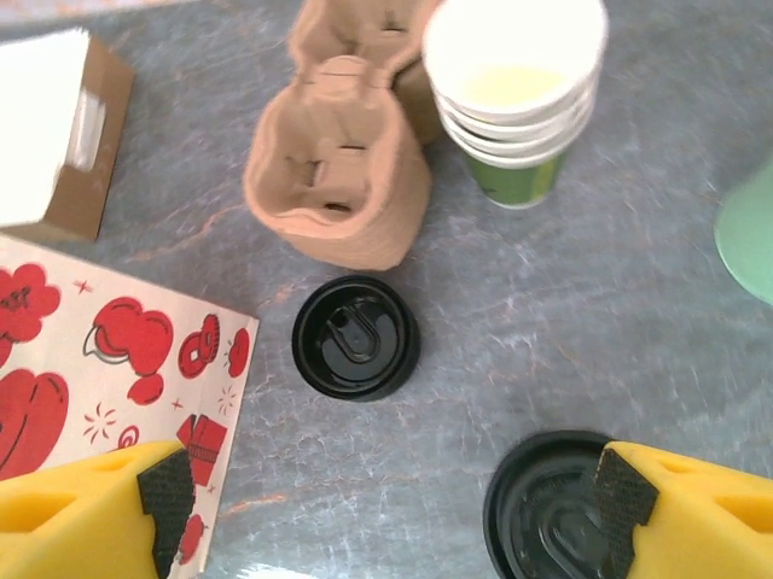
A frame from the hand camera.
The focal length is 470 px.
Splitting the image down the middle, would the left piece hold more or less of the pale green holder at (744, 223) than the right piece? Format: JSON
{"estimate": "less"}

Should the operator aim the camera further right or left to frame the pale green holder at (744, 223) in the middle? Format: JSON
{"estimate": "right"}

